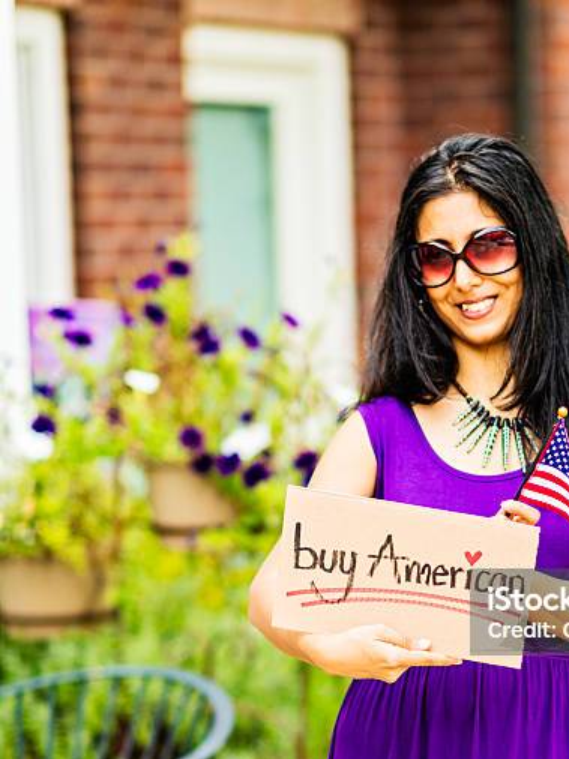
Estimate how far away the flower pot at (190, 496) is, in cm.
750.8
